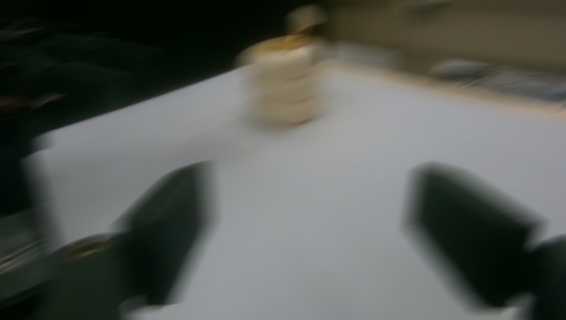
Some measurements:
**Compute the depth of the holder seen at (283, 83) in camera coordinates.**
36.9 cm.

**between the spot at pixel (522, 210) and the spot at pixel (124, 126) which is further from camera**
The spot at pixel (124, 126).

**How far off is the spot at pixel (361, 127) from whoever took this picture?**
38.6 cm.

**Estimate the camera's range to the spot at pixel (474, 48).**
141.2 cm.

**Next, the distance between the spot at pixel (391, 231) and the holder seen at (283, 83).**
22.1 cm.

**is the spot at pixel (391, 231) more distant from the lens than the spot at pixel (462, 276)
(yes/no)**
Yes.

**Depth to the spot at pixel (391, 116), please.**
40.0 cm.

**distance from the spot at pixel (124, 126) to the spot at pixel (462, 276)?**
49.0 cm.

